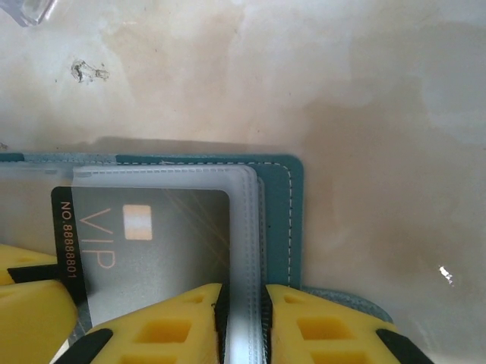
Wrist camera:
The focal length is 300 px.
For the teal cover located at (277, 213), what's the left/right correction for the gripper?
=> Right: 1.0 centimetres
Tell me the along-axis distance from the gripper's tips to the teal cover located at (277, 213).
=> 0.7 centimetres
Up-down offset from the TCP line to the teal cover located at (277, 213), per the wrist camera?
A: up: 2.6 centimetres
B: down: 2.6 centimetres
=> A: up: 2.6 centimetres
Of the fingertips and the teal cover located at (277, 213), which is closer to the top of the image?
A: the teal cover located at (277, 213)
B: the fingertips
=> A: the teal cover located at (277, 213)
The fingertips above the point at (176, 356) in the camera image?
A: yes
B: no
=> A: yes
